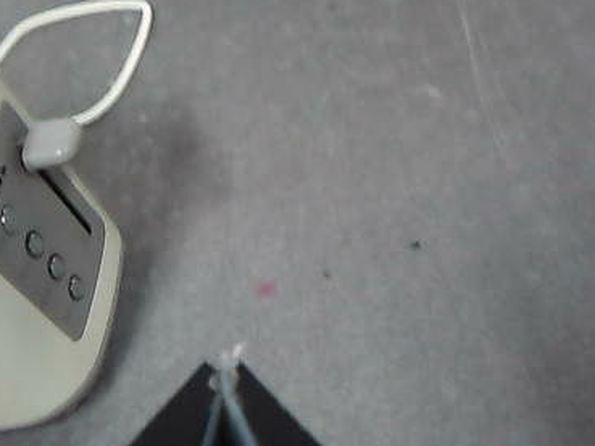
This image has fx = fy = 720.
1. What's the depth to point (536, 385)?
352 mm
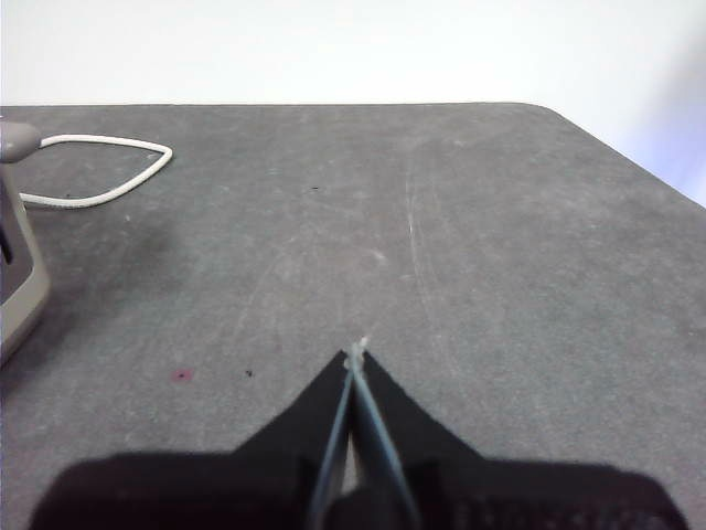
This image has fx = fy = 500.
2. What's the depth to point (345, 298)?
344 mm
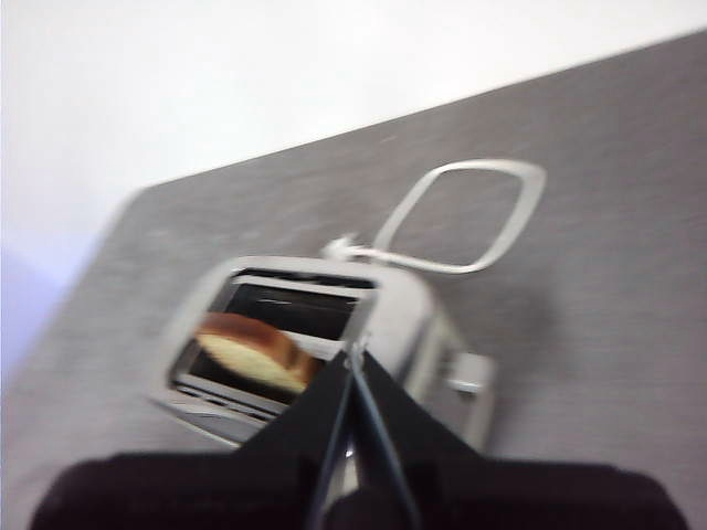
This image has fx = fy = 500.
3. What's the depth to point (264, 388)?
380 mm
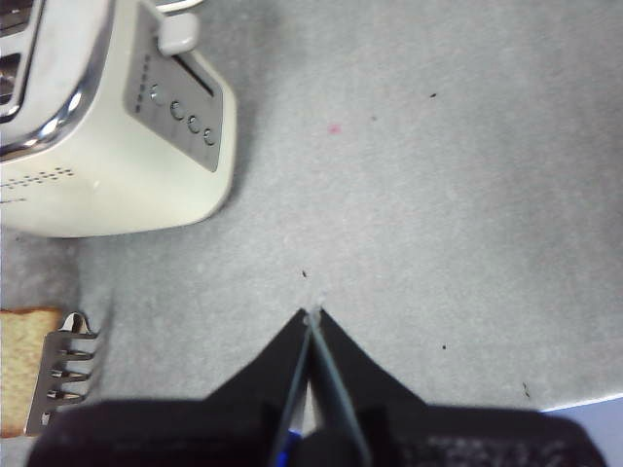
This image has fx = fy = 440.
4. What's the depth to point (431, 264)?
336 mm
